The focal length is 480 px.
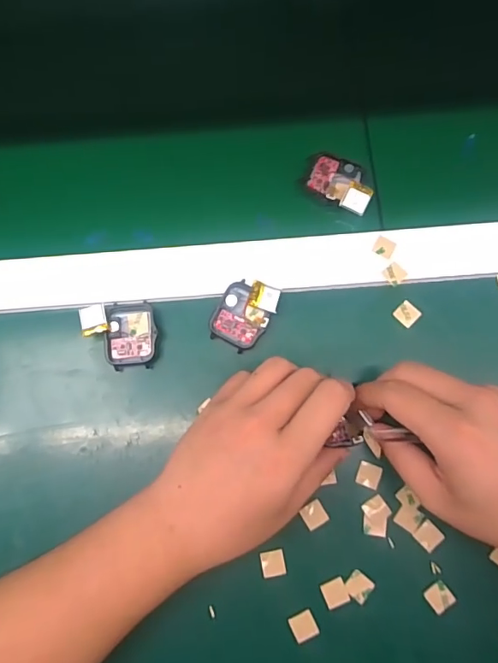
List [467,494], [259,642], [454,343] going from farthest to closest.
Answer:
[454,343] → [259,642] → [467,494]

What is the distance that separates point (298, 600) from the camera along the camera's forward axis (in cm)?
32.7

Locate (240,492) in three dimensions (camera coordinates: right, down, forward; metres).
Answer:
(-0.005, 0.089, 0.268)

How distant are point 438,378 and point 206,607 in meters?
0.212

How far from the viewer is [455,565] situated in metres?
0.329

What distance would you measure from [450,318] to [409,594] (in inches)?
7.50

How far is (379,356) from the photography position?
14.01 inches

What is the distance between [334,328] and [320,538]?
0.477 ft

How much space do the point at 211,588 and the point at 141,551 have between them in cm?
7.8

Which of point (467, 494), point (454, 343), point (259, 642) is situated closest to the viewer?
point (467, 494)

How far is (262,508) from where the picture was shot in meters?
0.270

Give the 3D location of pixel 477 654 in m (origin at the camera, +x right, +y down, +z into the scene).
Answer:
(0.148, 0.210, 0.326)

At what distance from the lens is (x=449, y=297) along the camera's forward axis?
360 millimetres

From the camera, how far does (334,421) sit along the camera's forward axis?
0.271 metres

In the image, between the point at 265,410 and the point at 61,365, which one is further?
the point at 61,365

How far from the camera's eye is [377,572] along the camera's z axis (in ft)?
1.082

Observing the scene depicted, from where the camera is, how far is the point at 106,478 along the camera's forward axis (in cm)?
33.9

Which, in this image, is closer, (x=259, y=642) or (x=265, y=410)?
(x=265, y=410)

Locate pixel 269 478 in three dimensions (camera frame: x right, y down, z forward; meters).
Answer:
(0.011, 0.080, 0.265)

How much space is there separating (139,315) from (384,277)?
18.3cm

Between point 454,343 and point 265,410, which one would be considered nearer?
point 265,410

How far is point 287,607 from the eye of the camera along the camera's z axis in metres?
0.327

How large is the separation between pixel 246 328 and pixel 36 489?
18.6 centimetres
